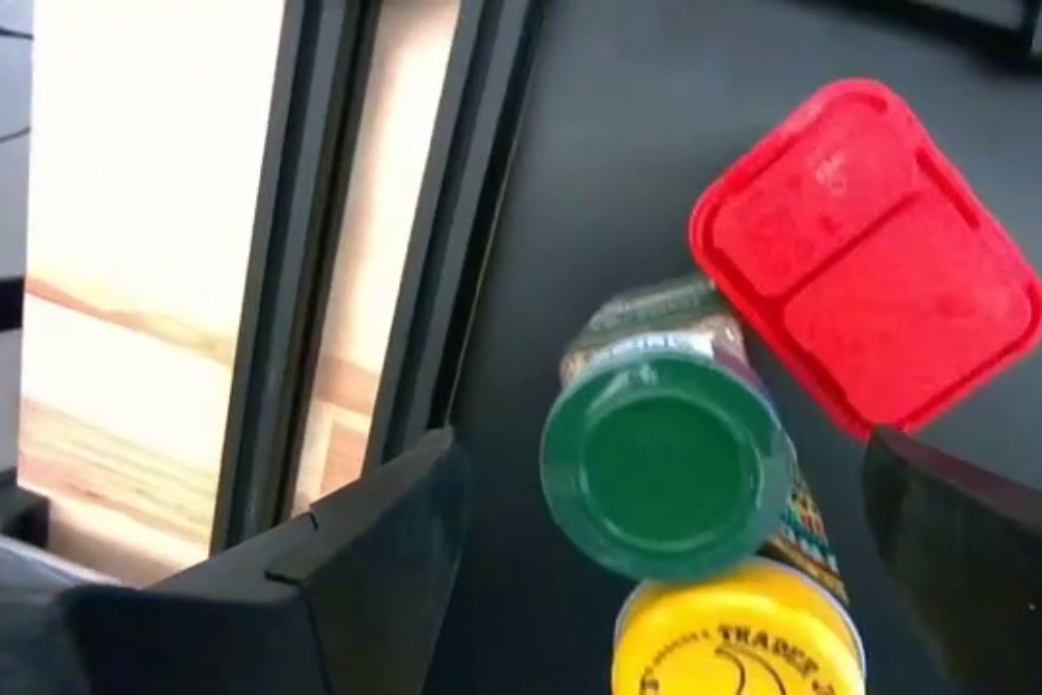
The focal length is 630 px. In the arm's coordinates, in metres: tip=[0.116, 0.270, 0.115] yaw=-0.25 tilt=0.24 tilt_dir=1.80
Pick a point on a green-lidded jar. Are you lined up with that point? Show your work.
Green-lidded jar: at (662, 460)
Spot straight below the gripper: (663, 461)
Gap right in the picture ~ -0.001 m
Gap up in the picture ~ 0.000 m
Picture right, in the arm's axes = (cos(yaw), sin(yaw)) = (cos(-0.25), sin(-0.25)) = (0.969, -0.247)
Picture up, in the arm's axes = (-sin(yaw), cos(yaw)) = (0.247, 0.969)
Move = gap right * picture right + gap up * picture up = -0.001 * (0.969, -0.247) + 0.000 * (0.247, 0.969) = (-0.001, 0.000) m
Goal = tip + move = (0.116, 0.270) + (-0.001, 0.000) = (0.115, 0.270) m
Distance to move = sqrt((-0.001)**2 + 0.000**2) = 0.001 m
Lined up (within 0.02 m)? 0.001 < 0.02, so yes
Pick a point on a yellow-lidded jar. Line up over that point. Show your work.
Yellow-lidded jar: at (741, 634)
Spot straight below the gripper: (663, 461)
Gap right in the picture ~ 0.014 m
Gap up in the picture ~ -0.034 m
Picture right, in the arm's axes = (cos(yaw), sin(yaw)) = (cos(-0.25), sin(-0.25)) = (0.969, -0.247)
Picture up, in the arm's axes = (-sin(yaw), cos(yaw)) = (0.247, 0.969)
Move = gap right * picture right + gap up * picture up = 0.014 * (0.969, -0.247) + (-0.034) * (0.247, 0.969) = (0.005, -0.036) m
Goal = tip + move = (0.116, 0.270) + (0.005, -0.036) = (0.121, 0.234) m
Distance to move = sqrt(0.005**2 + (-0.036)**2) = 0.036 m
Lined up before the move (within 0.02 m)? 0.036 >= 0.02, so no
